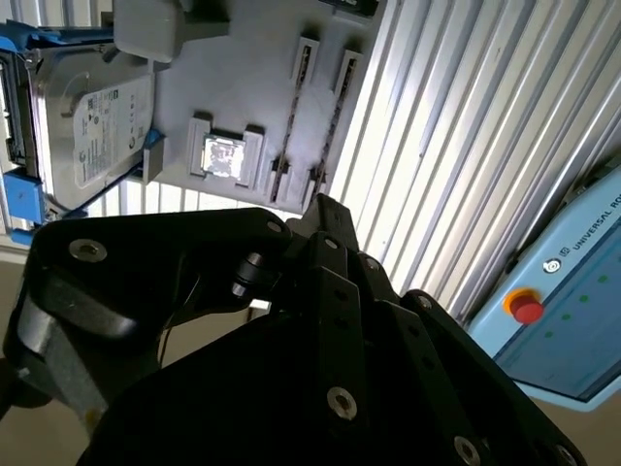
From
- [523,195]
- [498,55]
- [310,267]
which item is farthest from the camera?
[523,195]

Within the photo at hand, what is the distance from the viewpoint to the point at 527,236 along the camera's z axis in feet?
1.32

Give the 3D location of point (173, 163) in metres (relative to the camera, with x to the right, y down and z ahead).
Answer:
(-0.128, -0.064, 0.359)

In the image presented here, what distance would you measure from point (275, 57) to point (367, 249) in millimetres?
211

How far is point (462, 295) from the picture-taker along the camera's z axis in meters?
0.44

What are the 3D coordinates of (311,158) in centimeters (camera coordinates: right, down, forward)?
(0.2, -6.8, 35.6)

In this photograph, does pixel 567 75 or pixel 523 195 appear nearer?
pixel 567 75

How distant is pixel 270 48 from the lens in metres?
0.31

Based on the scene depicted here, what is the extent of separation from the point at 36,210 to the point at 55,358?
180 millimetres

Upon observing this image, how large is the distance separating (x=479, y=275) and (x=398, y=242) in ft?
0.35

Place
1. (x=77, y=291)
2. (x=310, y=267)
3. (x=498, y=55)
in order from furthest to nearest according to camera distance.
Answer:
(x=498, y=55)
(x=310, y=267)
(x=77, y=291)

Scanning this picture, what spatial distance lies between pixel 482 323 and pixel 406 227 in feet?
0.46

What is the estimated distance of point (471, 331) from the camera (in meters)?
0.43

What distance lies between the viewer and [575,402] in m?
0.48

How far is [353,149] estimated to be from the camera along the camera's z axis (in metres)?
0.36

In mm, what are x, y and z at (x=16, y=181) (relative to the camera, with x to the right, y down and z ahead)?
(-160, -28, 207)

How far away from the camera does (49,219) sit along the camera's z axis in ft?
0.75

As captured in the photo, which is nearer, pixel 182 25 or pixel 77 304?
pixel 77 304

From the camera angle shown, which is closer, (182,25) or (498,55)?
(182,25)

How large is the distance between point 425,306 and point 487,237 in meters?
0.33

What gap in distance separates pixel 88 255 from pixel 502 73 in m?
0.35

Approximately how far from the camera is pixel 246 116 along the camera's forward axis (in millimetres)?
337

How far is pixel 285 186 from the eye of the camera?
0.37 m
